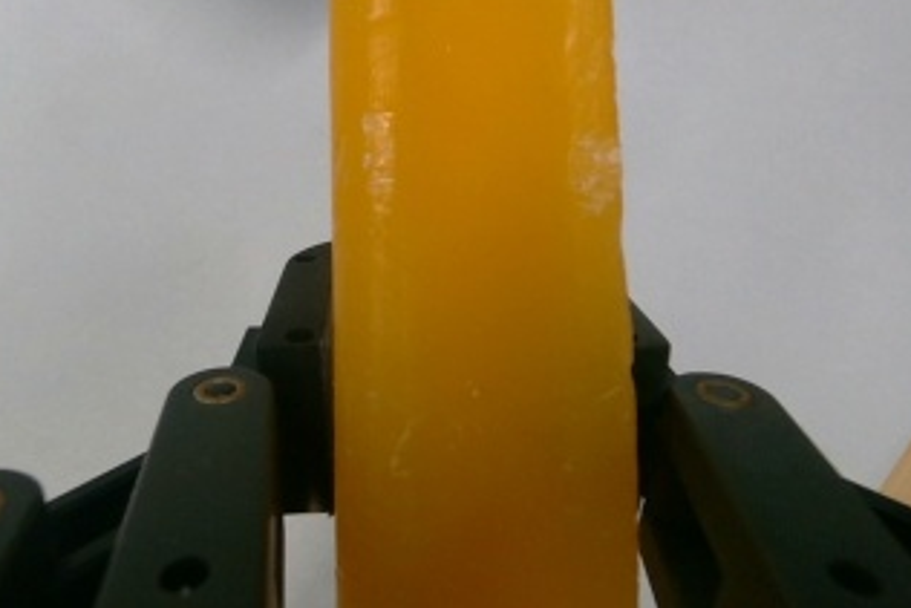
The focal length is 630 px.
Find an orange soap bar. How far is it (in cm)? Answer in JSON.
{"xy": [485, 422], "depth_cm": 7.2}
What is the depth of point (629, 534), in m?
0.07
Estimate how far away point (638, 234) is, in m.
0.21
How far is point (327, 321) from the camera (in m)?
0.09
